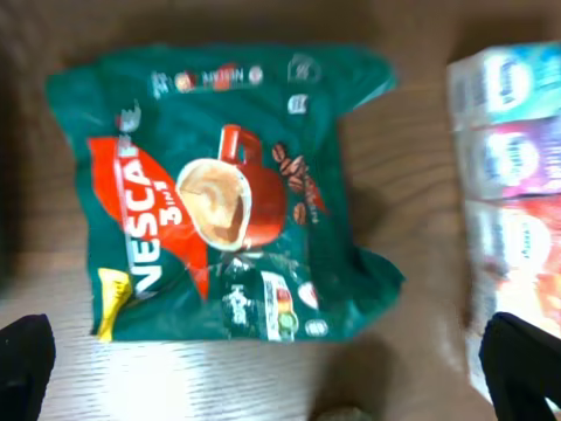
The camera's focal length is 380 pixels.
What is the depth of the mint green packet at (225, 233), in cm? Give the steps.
True span: about 17.7 cm
Endpoints: (221, 45), (228, 339)
Span in pixels = sqrt((228 - 221)^2 + (339 - 45)^2) = 294 px
Distance = focal length * true span / span in pixels = 380 * 17.7 / 294 = 22.9 cm
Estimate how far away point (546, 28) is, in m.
0.305
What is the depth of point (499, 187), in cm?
26.2
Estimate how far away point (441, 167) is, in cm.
31.2
